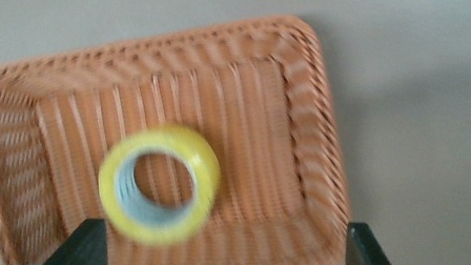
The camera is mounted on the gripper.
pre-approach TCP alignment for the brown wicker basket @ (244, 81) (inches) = 0 to the right and 2 up
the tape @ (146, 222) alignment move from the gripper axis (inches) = 4 to the left and 4 down
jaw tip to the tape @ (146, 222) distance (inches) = 11
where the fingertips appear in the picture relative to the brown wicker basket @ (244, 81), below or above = below
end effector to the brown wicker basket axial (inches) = 11
